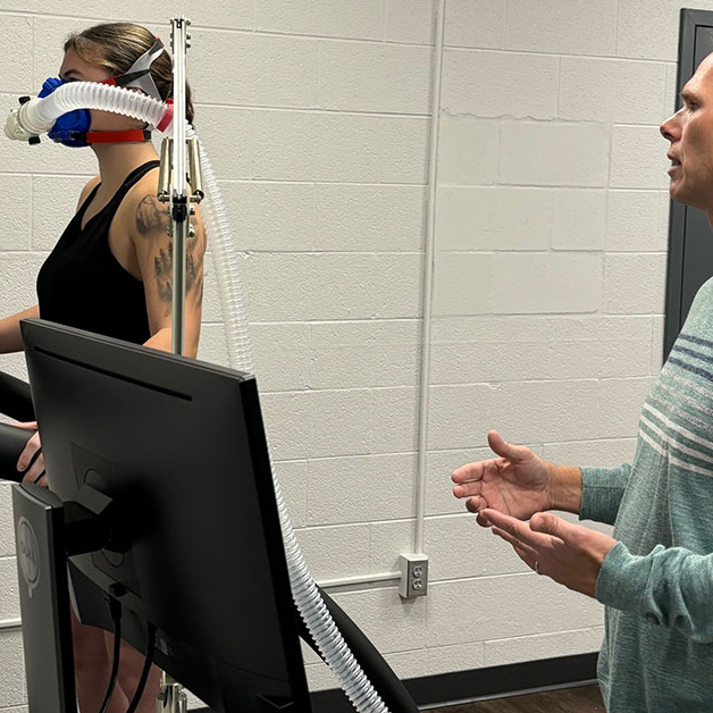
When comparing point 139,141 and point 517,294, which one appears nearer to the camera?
point 139,141

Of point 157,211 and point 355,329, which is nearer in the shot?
point 157,211

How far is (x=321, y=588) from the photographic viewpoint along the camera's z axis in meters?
3.16

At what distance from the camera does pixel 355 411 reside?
10.5ft

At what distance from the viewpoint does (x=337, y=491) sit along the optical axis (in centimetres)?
319

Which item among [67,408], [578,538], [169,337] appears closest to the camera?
[67,408]

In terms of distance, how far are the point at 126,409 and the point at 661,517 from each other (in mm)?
766

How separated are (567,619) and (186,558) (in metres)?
2.77

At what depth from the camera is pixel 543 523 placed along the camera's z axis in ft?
4.43

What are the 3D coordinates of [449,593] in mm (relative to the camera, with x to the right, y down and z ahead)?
(277, 710, 3367)

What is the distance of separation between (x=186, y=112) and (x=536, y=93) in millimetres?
1998

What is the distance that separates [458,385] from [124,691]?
4.82 ft

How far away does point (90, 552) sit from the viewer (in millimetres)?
1079

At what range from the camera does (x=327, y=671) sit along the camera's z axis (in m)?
3.22

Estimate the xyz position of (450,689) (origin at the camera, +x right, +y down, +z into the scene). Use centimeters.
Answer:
(28, 100, 339)

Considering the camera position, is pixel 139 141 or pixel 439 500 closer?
pixel 139 141

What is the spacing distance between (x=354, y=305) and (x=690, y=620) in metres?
1.93

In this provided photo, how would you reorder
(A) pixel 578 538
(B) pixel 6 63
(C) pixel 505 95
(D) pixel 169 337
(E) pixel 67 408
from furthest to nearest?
(C) pixel 505 95 → (B) pixel 6 63 → (D) pixel 169 337 → (A) pixel 578 538 → (E) pixel 67 408

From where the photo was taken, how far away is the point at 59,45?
108 inches

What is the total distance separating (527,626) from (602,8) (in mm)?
1891

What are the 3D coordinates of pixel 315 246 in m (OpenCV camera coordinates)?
(-0.11, -0.30, 3.08)

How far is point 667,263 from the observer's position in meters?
3.51

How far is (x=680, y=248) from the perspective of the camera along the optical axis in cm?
351
